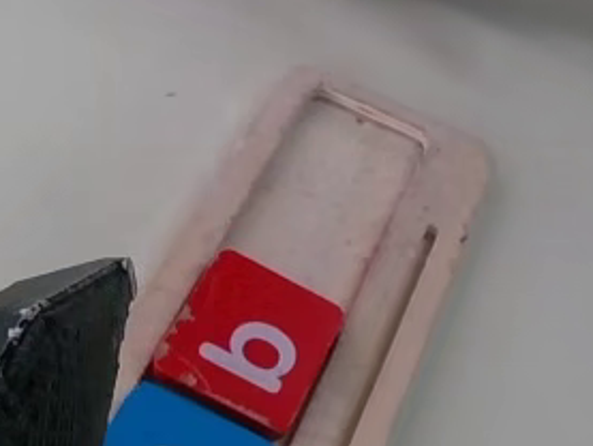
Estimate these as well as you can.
Query: Judge whether the spot at (416, 331) lies more than 10 centimeters away from the camera.
A) No B) Yes
Result: B
Query: Judge whether the spot at (75, 219) lies more than 8 centimeters away from the camera.
A) Yes B) No
Result: A
Query: Judge whether the spot at (39, 170) lies more than 30 centimeters away from the camera.
A) No B) Yes
Result: A
